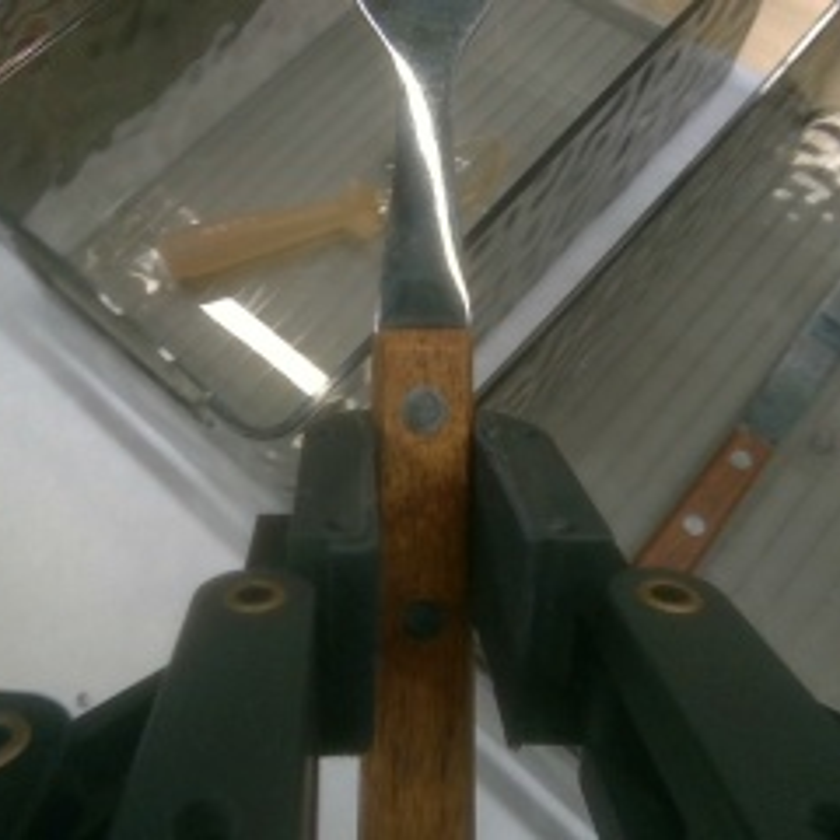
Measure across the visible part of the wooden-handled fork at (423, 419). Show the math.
Physical size ≈ 1.1 cm
Edge pixels: (376, 419), (474, 419)
Size in pixels = 474 - 376 = 98 px
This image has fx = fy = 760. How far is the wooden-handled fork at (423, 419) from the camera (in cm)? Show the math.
Distance = focal length * physical size / size in pixels = 760 * 1.1 / 98 = 8.5 cm
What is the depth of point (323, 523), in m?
0.07
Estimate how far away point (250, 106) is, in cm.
32.0
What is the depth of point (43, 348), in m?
0.28
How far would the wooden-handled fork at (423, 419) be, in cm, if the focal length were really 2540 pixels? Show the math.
Distance = focal length * physical size / size in pixels = 2540 * 1.1 / 98 = 28.5 cm
